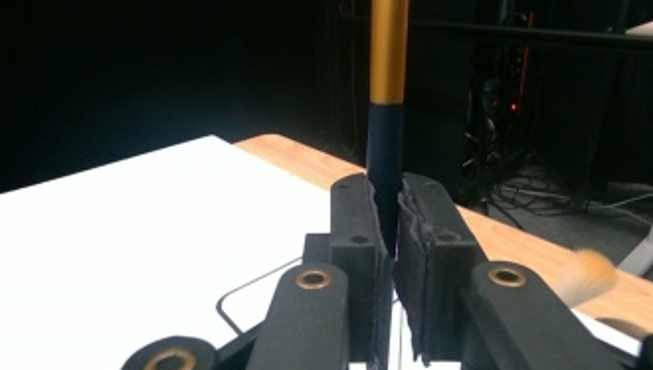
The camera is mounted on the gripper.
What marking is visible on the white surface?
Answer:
A thin dark line with a rounded corner is visible on the white surface.
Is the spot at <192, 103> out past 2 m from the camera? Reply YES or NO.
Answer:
NO.
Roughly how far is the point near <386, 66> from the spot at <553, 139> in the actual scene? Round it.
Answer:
1.81 m.
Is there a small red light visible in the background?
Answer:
Yes, a small red light is visible in the dark background.
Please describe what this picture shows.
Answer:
The picture shows a black robotic gripper around a slender gold and dark-coloured object above a wooden table partly covered by a white surface, with cables and a dark area in the background.
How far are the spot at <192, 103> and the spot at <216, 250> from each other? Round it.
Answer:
0.73 m.
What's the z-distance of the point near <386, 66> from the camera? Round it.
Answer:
0.08 m.
